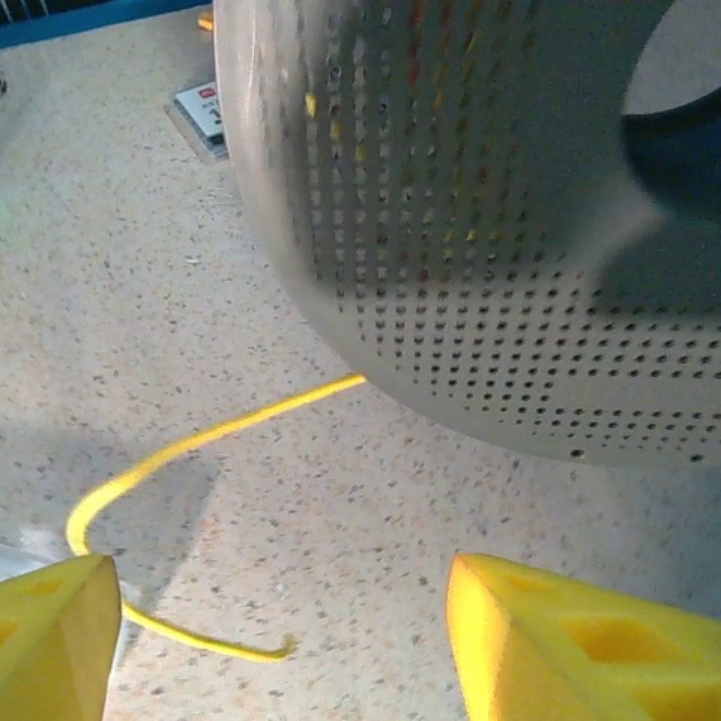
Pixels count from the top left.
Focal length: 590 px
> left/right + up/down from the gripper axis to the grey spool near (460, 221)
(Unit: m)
right by 0.036, up by 0.046
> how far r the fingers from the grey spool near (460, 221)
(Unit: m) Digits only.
0.077
